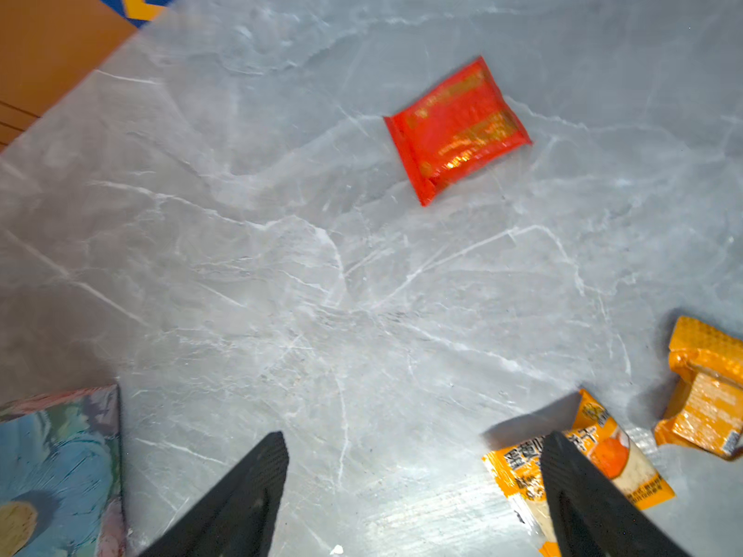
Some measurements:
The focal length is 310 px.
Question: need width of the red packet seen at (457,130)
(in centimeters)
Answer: Approx. 9.1 cm

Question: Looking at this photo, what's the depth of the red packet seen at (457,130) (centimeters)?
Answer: Approx. 24.7 cm

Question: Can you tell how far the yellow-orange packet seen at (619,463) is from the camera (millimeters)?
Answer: Approx. 204 mm

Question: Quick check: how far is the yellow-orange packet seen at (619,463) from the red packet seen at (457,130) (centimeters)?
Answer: Approx. 24.6 cm

